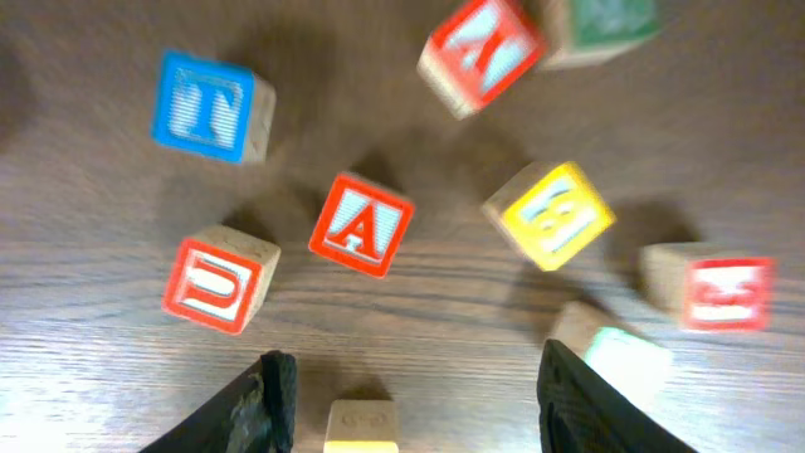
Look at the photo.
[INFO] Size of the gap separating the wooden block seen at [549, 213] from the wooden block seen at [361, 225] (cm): 3
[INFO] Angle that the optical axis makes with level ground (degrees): 80
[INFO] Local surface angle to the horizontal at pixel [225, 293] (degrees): 1
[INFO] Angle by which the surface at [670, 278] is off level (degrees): 89
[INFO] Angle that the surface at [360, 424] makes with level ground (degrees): 89
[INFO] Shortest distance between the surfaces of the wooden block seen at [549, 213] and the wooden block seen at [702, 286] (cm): 4
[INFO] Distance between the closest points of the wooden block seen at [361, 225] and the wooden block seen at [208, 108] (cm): 3
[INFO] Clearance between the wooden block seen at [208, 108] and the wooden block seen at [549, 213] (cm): 9
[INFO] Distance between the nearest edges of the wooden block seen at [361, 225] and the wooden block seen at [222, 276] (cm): 2
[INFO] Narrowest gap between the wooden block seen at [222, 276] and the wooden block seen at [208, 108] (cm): 3
